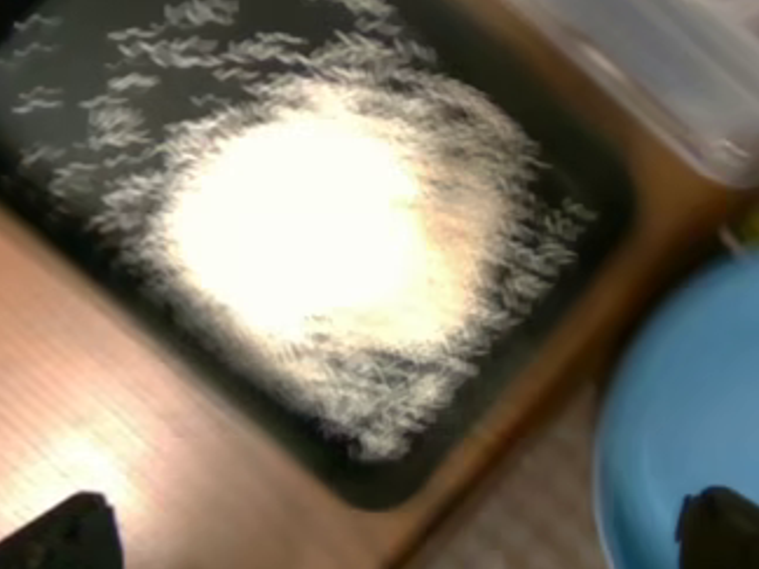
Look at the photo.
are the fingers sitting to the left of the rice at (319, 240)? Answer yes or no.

no

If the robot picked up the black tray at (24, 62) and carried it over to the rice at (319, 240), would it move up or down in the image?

down

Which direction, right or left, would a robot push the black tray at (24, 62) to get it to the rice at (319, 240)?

right

